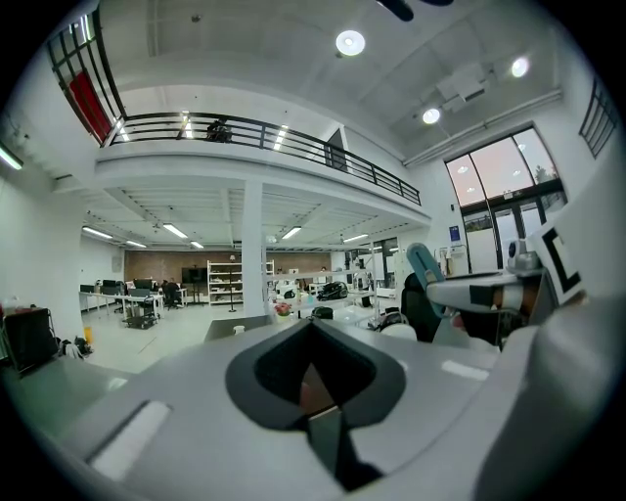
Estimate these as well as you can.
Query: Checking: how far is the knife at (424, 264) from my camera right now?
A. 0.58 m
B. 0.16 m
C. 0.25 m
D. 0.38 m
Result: B
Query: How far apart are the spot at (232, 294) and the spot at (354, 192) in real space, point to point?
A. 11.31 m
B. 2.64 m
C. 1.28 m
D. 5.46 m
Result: D
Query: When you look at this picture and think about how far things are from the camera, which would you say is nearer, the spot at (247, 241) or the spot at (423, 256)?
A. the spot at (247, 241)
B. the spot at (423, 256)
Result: B
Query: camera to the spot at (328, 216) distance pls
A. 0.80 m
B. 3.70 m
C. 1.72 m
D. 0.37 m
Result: B
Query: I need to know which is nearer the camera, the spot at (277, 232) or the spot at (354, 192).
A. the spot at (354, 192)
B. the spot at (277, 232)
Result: A
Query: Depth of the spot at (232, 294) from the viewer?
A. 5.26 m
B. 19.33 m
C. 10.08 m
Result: A
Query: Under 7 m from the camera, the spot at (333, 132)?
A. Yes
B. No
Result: A
